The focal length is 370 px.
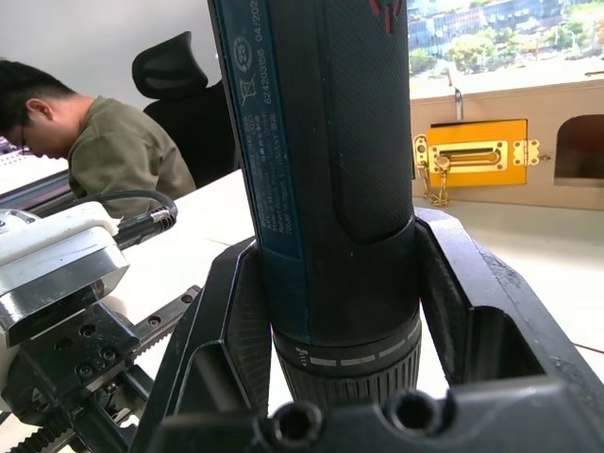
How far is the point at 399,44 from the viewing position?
66mm

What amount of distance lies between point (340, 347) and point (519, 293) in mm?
37

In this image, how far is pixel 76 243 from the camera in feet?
0.440

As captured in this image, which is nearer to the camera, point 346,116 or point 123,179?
point 346,116

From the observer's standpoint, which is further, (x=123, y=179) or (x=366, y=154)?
(x=123, y=179)

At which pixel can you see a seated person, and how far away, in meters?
(105, 142), 0.852 meters

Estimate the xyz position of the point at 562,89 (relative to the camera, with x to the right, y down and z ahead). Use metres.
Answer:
(0.234, -0.120, 0.327)

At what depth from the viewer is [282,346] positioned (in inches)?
3.46

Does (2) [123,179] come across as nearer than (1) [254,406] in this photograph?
No

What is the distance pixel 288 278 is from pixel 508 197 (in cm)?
39.8

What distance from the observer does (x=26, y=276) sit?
125 mm

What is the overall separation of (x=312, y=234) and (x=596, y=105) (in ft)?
1.238

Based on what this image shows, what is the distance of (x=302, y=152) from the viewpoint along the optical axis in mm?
66

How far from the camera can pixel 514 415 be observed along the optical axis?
4.4 centimetres

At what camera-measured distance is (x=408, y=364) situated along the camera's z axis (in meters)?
0.087

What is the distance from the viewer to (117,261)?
138mm

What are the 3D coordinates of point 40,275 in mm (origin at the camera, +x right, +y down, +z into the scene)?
(-90, 18, 126)

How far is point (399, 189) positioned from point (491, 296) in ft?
0.085
